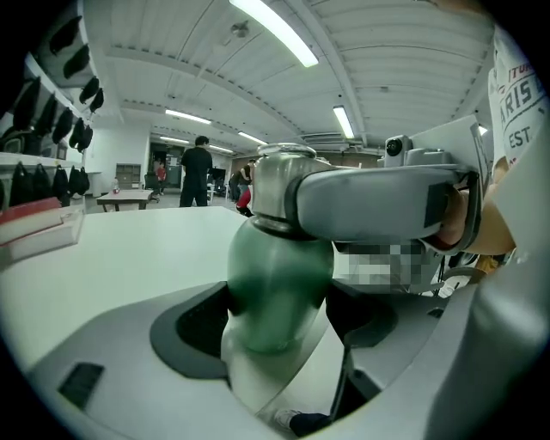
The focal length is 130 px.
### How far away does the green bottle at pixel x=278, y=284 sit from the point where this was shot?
About 8 cm.

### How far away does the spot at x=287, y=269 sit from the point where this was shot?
About 8 cm.

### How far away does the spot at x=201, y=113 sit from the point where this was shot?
About 292 cm.

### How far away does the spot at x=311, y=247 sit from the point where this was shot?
About 8 cm.

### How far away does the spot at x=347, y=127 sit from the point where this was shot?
About 221 cm.

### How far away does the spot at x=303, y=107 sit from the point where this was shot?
About 241 cm.

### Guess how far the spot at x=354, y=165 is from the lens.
About 347 cm.

